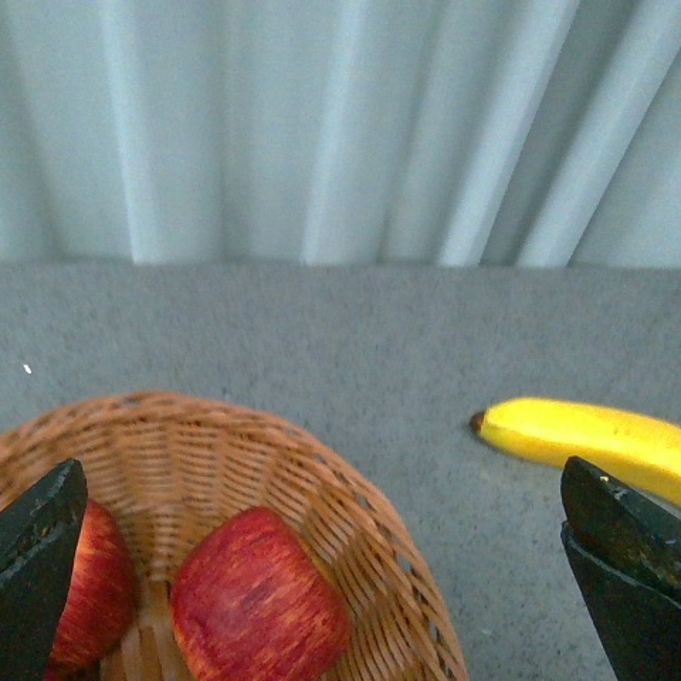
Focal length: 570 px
To center on the apple basket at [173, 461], the arm must translate left.
Relative to the jaws, the side-to-side position of the banana is 21.4 cm to the right.
Ignoring sideways offset, the apple basket is ahead of the fingertips along the tool axis by 14.0 cm.
